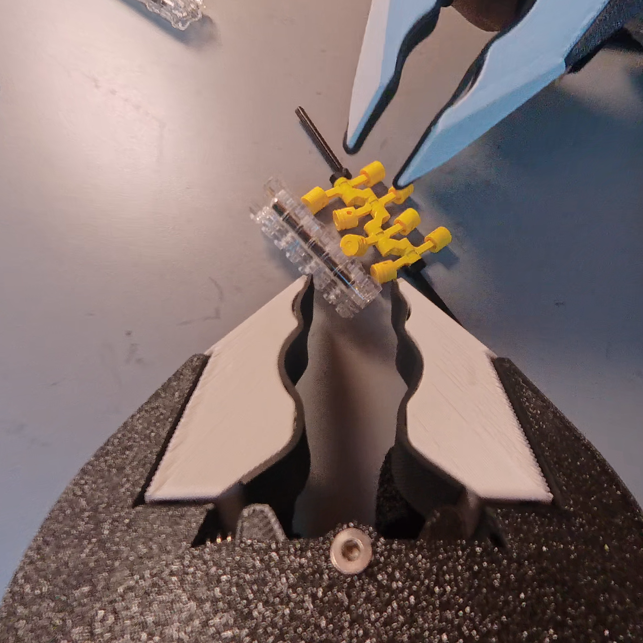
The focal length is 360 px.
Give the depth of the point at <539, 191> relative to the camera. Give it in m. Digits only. 0.20
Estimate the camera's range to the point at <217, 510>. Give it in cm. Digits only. 6
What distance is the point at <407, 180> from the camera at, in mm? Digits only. 136
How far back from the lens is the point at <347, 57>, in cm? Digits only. 21
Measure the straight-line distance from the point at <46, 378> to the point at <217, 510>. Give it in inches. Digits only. 5
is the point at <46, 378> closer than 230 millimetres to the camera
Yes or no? Yes.
